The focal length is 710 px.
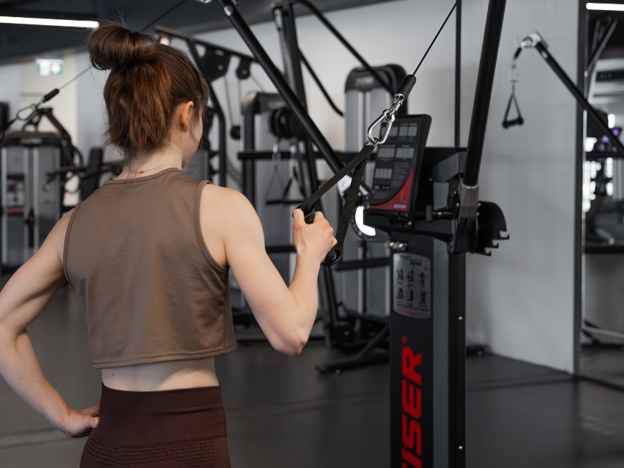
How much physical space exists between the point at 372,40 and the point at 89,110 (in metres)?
5.04

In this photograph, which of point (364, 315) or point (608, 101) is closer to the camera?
point (608, 101)

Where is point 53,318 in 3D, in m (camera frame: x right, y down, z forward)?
(-2.10, 0.69, 5.84)

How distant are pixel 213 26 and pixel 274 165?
1.92m

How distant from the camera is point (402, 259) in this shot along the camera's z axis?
2.32 m

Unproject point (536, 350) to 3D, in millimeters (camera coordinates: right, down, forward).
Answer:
(1395, 722, 4417)

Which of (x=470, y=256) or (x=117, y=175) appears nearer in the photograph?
(x=117, y=175)

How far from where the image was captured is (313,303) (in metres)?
1.11

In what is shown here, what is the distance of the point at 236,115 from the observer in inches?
279

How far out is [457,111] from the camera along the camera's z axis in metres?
4.20

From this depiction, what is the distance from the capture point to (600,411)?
11.5ft

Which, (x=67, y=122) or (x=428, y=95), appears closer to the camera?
(x=428, y=95)

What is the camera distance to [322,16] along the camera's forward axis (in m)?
4.02

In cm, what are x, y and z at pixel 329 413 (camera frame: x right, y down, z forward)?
(8, 87, 348)

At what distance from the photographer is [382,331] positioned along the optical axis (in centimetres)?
431

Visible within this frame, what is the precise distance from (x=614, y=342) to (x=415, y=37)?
2463 mm

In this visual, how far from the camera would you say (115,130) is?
1114 millimetres

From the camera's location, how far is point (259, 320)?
1076 millimetres

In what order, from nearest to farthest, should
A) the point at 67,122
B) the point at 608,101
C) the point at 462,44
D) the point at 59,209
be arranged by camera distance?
the point at 608,101
the point at 462,44
the point at 59,209
the point at 67,122

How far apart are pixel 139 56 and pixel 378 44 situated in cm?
458

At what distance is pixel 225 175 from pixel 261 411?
2123 mm

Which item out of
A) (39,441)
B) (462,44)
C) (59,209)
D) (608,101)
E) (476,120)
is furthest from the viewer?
(59,209)

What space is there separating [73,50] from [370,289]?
3494 mm
